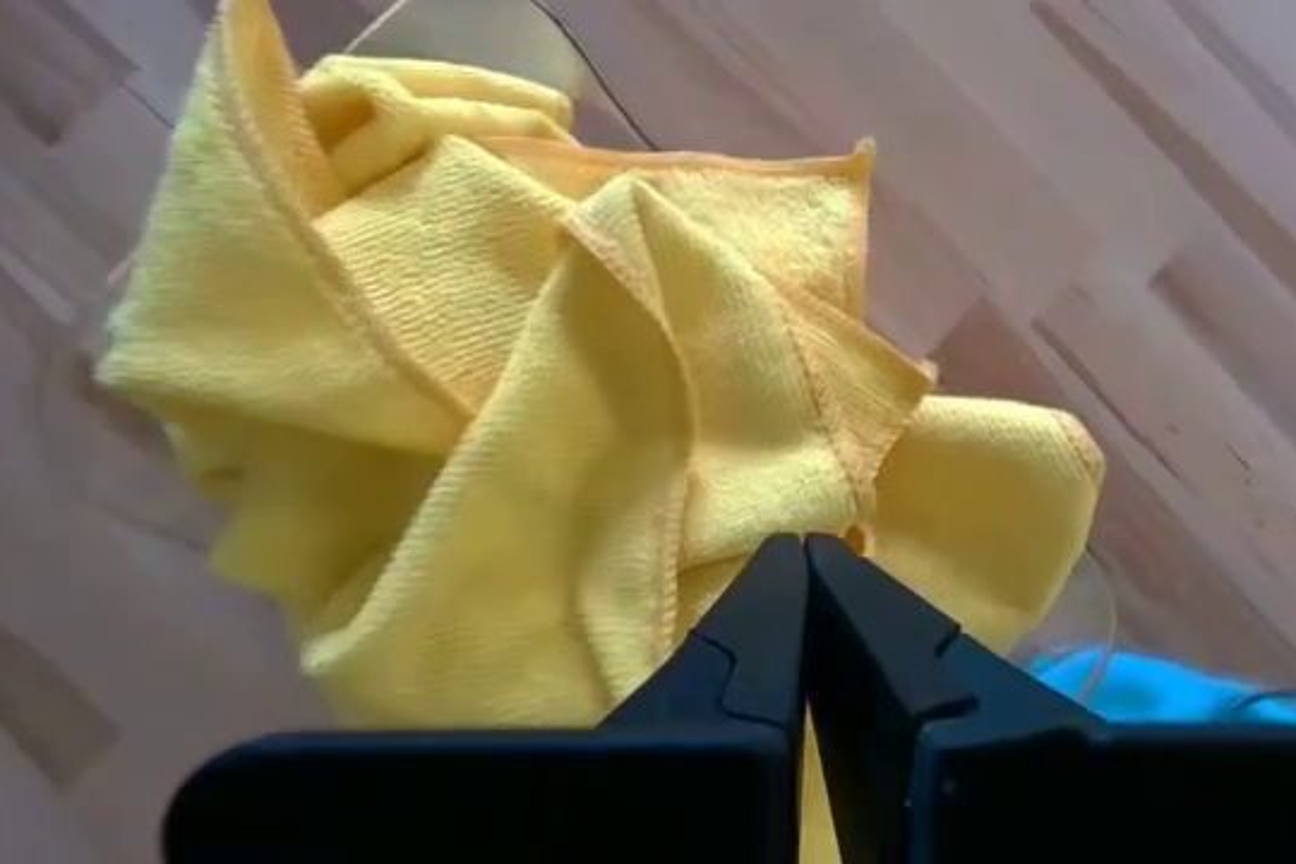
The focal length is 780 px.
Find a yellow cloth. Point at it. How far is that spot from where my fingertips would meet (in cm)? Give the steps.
Where the fingertips would meet: at (812, 566), depth ≈ 10.9 cm
Yellow cloth: at (495, 349), depth ≈ 16.7 cm
Forward = object depth − fingertip depth = 16.7 − 10.9 = 5.8 cm
Right of the fingertips ≈ -6.2 cm
Down from the fingertips ≈ -3.7 cm
Straight-line distance = √(forward² + right² + down²) = √(5.8² + (-6.2)² + (-3.7)²) = 9.3 cm
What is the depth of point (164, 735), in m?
0.29
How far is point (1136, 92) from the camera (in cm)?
31.8
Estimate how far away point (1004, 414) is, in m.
0.20
